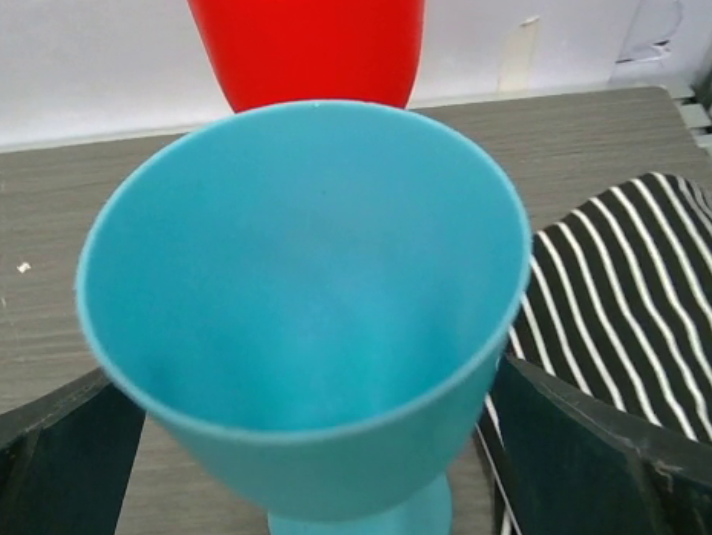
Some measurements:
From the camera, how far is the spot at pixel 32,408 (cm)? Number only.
10.3
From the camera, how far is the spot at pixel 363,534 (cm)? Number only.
23.1
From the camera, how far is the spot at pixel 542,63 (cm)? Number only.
40.9
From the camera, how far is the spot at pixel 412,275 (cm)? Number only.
15.2
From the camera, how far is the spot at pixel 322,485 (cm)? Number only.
9.9
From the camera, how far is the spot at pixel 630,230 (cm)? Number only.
26.4
